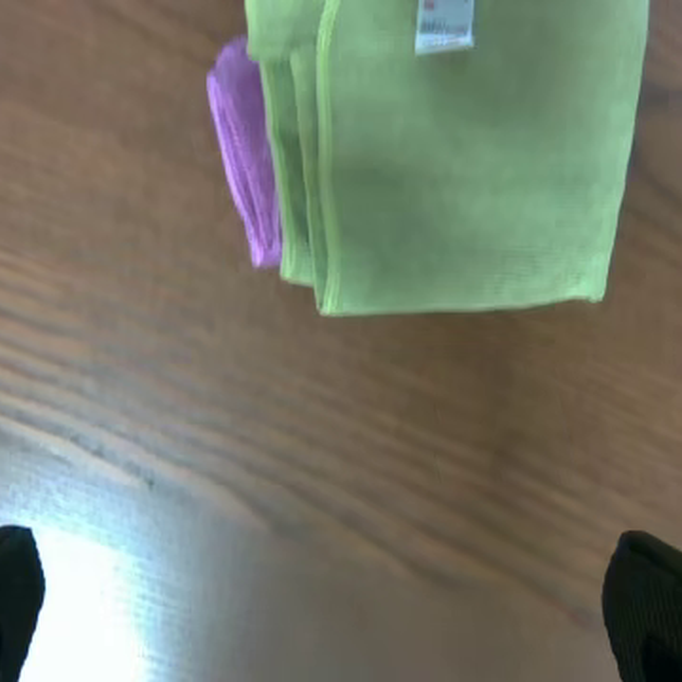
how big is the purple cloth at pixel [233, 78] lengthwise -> 0.092m
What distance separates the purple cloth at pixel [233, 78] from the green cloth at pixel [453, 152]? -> 0.092m
